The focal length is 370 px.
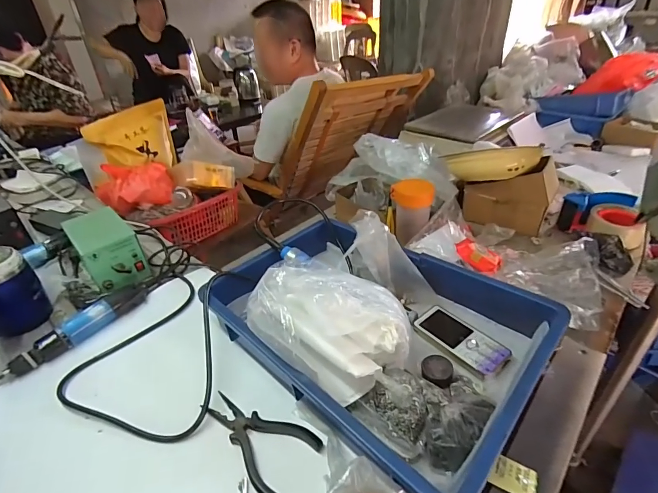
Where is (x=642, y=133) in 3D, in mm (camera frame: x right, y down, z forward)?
(1012, -363, 1203)

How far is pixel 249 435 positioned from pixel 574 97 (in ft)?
5.014

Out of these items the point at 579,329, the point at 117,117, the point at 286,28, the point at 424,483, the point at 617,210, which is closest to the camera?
the point at 424,483

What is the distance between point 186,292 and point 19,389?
25.8 cm

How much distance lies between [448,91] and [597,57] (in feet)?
2.634

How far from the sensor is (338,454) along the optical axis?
383mm

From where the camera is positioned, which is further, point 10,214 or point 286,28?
point 286,28

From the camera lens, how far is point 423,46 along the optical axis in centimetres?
150.1

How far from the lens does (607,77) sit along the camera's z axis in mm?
1348

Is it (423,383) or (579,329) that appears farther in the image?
(579,329)

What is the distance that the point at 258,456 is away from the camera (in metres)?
0.420

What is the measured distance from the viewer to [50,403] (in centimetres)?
49.3

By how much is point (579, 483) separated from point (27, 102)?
280.7 cm

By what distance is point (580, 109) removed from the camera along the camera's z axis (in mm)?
1341

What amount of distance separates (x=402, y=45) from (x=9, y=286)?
154.7cm

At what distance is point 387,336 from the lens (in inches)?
17.75

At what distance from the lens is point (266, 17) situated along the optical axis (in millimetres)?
1273

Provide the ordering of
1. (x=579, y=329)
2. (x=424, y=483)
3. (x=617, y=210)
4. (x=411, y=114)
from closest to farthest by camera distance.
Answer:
(x=424, y=483) → (x=579, y=329) → (x=617, y=210) → (x=411, y=114)

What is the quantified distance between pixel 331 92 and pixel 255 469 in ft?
3.469

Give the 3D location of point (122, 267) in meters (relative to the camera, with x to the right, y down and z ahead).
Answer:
(-0.375, 0.039, 0.679)

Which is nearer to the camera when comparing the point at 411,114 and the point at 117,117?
the point at 117,117

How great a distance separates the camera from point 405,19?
1.489 metres

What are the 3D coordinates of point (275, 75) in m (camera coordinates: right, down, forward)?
(-0.199, -0.633, 1.382)
